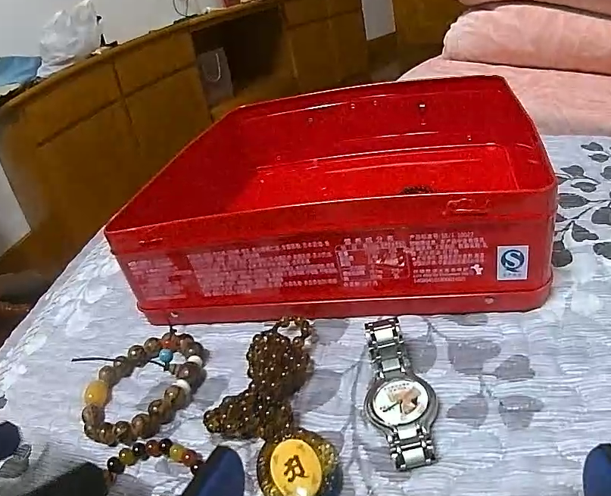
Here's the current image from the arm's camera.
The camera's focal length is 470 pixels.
What's the camera's distance to the spot at (602, 141)? (Unit: cm)

36.2

What is the distance between the camera and the spot at (596, 67)? (Unit: cm)

73.0

Which would the camera see as farther away: the spot at (462, 313) or the spot at (593, 165)?

spot at (593, 165)

Checking: how far is the spot at (166, 123) from the spot at (462, 313)? (Unit: cm)

174.6

